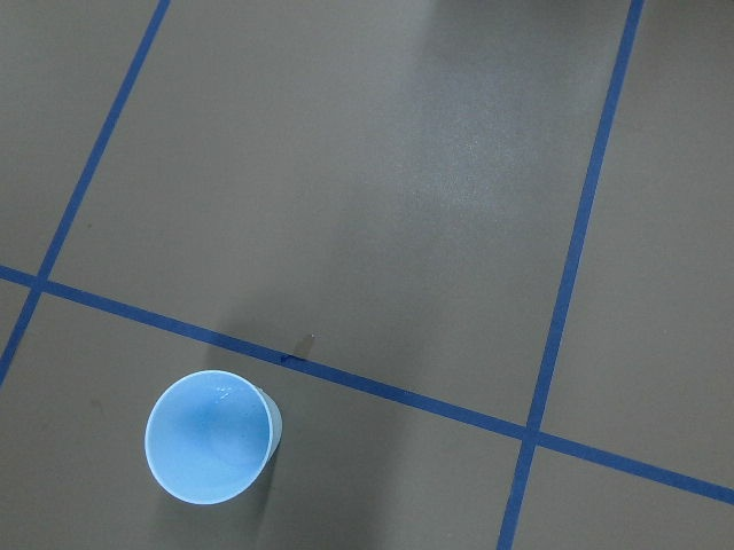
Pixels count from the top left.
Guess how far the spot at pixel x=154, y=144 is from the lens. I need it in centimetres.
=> It's about 44.1 centimetres away.
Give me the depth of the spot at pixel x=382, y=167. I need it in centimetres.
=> 42.8 centimetres or so.
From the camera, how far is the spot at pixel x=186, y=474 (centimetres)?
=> Approximately 33.2 centimetres.
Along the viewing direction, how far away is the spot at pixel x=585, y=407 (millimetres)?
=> Maybe 383 millimetres.
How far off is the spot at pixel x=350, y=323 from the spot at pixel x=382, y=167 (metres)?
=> About 0.129 metres, straight-line.
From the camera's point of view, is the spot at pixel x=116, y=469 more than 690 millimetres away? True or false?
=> False.
